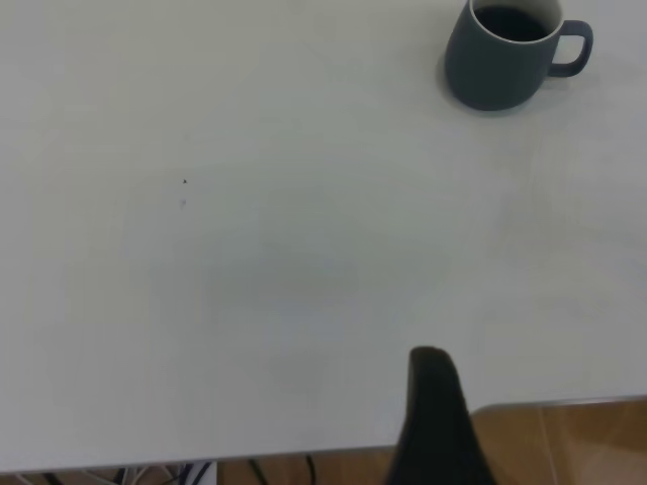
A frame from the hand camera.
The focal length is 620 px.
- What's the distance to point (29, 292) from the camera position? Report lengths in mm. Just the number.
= 511
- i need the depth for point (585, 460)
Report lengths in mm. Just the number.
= 1628
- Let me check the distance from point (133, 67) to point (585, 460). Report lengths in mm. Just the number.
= 1513
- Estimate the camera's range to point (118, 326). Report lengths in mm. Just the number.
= 499
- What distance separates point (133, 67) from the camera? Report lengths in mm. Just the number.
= 620
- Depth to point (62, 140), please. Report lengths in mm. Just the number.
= 579
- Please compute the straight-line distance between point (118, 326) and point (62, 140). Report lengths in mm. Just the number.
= 198
